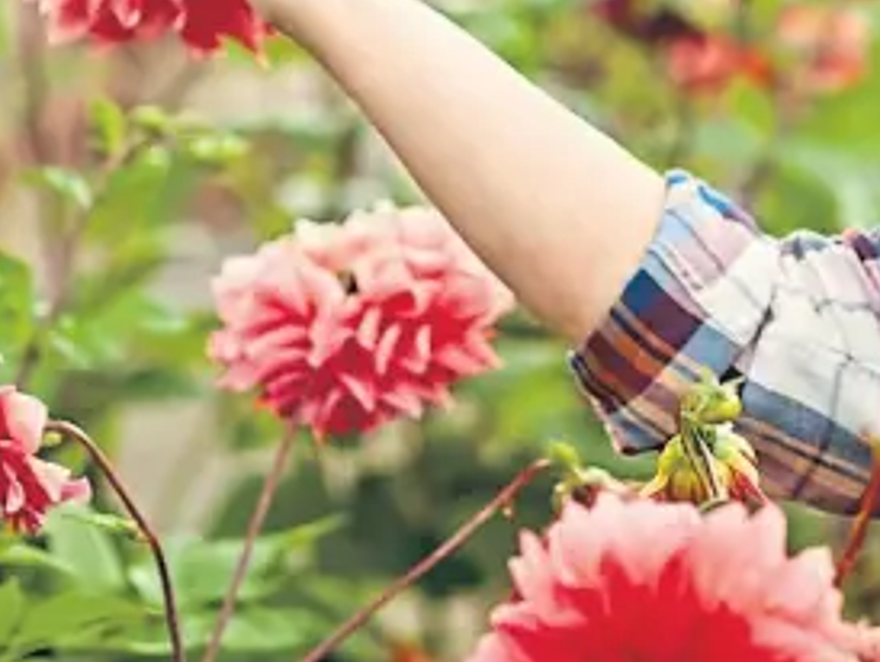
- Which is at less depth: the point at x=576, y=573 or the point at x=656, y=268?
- Closer: the point at x=576, y=573
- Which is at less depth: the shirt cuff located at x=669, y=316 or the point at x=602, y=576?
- Closer: the point at x=602, y=576
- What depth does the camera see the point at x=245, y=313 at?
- Close to 2.23 meters.
